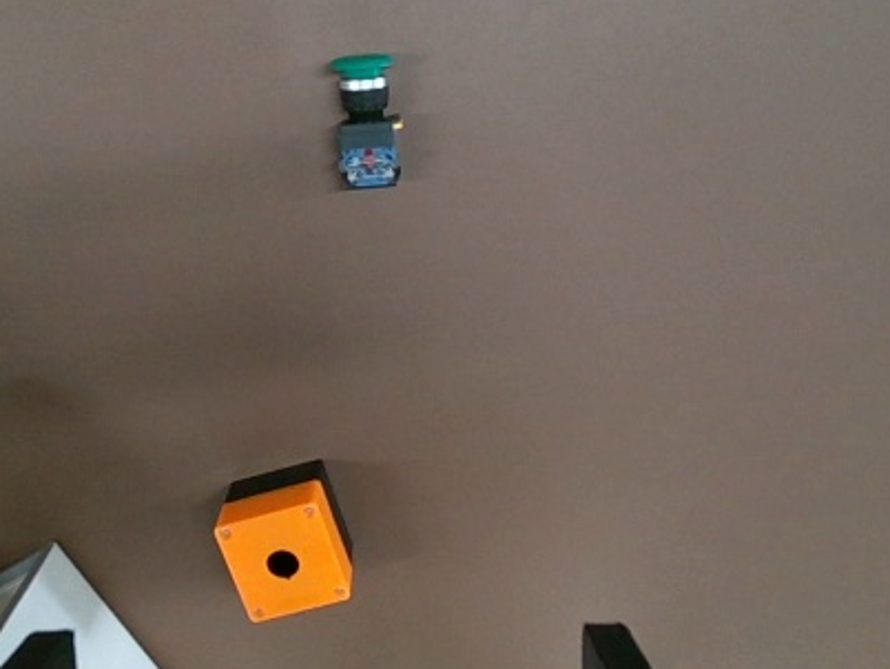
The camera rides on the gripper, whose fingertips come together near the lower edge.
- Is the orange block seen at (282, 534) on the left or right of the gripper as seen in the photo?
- left
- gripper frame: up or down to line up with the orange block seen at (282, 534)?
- down
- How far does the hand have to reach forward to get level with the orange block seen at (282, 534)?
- ~39.1 cm
